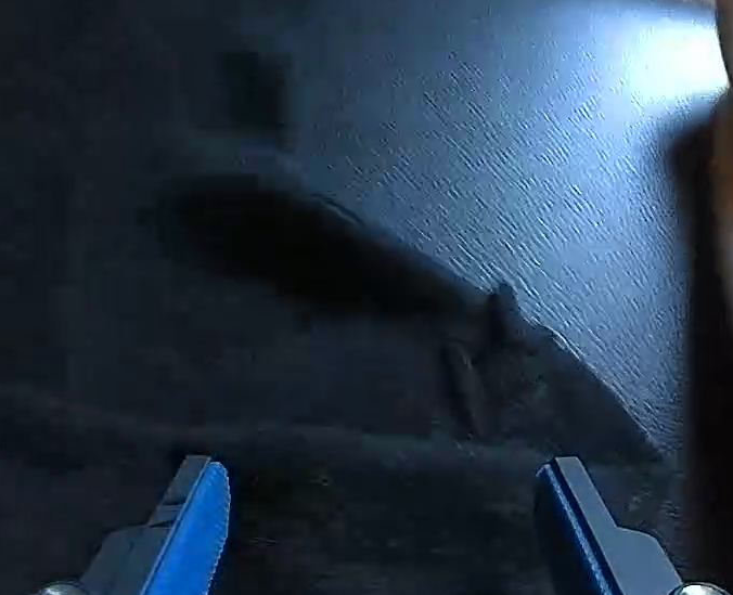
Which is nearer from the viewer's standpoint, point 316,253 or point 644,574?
point 644,574

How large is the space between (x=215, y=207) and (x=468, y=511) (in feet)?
0.34

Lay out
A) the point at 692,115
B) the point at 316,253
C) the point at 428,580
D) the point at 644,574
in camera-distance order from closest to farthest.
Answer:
the point at 644,574 → the point at 428,580 → the point at 316,253 → the point at 692,115

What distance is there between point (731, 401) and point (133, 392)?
161 millimetres

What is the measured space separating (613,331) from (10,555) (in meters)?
0.17

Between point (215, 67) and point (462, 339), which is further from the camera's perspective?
point (215, 67)

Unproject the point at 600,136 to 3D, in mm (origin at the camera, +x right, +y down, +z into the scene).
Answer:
(81, -56, 217)

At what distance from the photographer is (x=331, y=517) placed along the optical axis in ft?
0.48

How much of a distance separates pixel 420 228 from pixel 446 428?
0.07m

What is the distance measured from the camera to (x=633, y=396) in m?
0.17

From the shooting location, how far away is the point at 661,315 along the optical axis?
0.18 metres

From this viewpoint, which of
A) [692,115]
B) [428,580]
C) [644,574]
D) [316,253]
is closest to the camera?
[644,574]

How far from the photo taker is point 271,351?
0.17 m

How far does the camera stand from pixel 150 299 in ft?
0.57

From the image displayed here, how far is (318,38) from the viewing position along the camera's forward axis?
24.1 centimetres

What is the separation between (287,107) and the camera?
0.21 m

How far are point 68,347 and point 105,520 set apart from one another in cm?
4.9

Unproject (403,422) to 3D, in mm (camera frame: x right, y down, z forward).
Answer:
(9, 30, 157)

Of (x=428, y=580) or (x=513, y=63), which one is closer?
(x=428, y=580)

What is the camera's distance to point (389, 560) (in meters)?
0.14

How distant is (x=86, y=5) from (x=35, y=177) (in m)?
0.10

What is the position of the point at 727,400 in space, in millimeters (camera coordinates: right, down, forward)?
(101, 29, 167)

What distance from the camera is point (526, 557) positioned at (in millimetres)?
140
